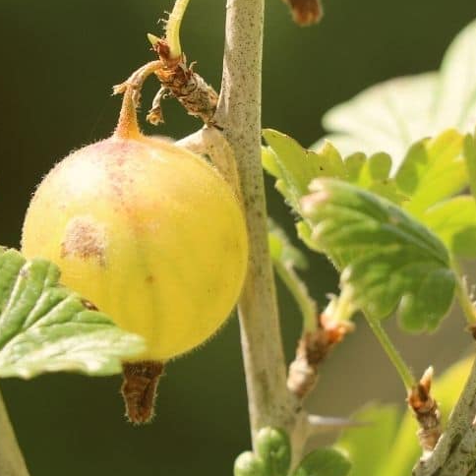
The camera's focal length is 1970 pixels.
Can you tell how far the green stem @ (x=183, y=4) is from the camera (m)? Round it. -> 0.15
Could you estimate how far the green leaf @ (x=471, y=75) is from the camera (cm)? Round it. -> 16
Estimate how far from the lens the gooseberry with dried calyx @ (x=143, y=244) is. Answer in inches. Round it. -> 6
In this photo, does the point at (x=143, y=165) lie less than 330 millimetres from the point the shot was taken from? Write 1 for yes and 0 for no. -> 1
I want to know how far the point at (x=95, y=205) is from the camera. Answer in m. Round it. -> 0.14
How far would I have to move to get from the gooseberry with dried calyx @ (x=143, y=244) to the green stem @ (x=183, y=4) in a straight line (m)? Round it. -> 0.02
